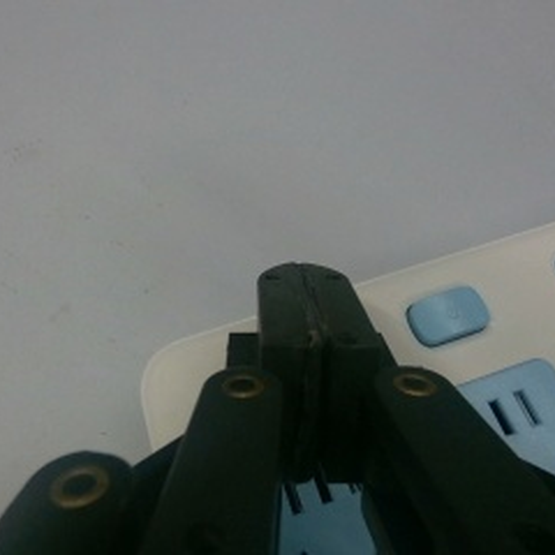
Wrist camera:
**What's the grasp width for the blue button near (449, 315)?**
0.011 m

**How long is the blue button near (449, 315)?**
0.018 m

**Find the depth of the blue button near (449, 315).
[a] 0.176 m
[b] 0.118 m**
[b] 0.118 m

